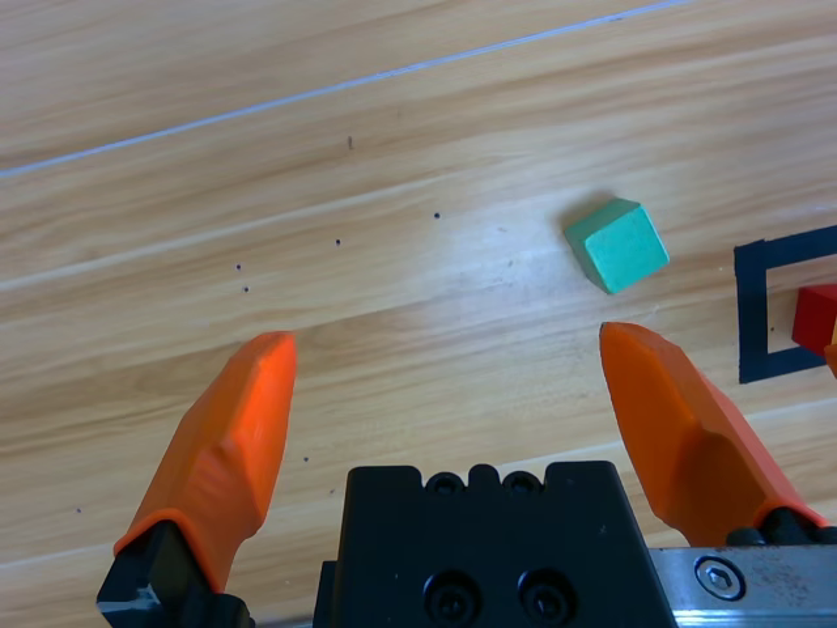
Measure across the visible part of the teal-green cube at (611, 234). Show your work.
Physical span ≈ 5.2 cm
Edge pixels: (597, 209), (637, 280)
Apparent span = √((637 − 597)² + (280 − 209)²) = 81 px
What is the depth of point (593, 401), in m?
0.38
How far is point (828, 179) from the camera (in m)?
0.33
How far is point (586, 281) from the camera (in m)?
0.35
